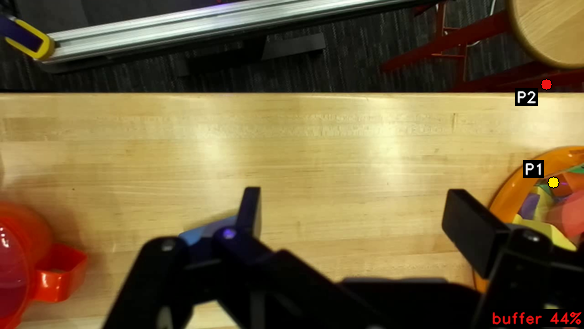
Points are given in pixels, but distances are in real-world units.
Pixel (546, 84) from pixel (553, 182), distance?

Roughly 79.9 centimeters in a straight line.

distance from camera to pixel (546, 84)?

Approximately 100.9 centimeters.

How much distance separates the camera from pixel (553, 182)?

Somewhere near 40.4 centimeters.

